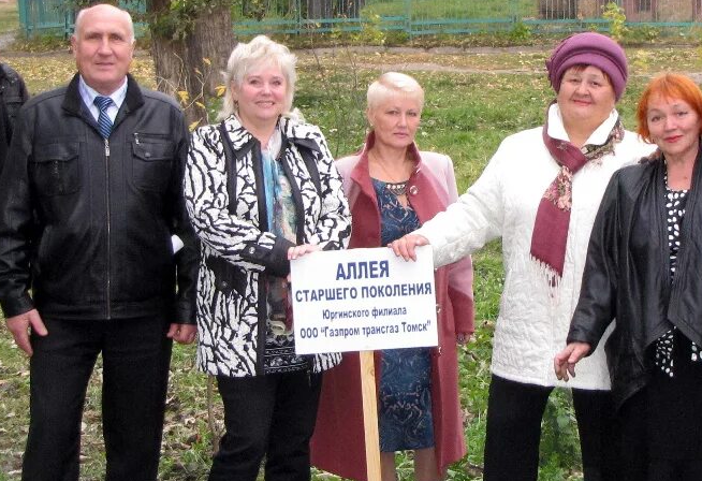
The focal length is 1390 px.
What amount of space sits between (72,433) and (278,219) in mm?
1086

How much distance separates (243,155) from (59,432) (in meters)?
1.20

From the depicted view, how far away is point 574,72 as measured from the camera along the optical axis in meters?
4.87

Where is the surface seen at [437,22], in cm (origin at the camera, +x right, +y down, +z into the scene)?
(200, -507, 3229)

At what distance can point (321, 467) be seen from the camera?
18.9 feet

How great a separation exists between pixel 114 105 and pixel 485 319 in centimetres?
490

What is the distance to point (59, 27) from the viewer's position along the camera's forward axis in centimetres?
3504

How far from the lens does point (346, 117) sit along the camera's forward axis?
35.8ft

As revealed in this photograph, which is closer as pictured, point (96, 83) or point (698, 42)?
point (96, 83)

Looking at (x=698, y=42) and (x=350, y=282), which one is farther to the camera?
(x=698, y=42)

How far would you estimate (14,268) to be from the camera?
4.97 metres

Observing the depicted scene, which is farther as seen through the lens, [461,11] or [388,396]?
[461,11]

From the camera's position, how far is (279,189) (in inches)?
199

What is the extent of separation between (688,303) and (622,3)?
31.0 m

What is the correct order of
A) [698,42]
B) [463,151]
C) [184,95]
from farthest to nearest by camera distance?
[698,42] > [463,151] > [184,95]

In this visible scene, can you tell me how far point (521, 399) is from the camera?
507cm

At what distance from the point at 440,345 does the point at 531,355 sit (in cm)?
67

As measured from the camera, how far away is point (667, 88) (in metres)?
4.62

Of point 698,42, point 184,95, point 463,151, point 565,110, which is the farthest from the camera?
point 698,42

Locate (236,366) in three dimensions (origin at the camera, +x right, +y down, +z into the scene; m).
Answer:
(-0.40, 0.44, 4.94)

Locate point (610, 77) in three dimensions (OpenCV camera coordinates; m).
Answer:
(0.91, -0.57, 4.87)

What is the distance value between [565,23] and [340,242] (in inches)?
1139

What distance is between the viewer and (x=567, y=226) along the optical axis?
16.0ft
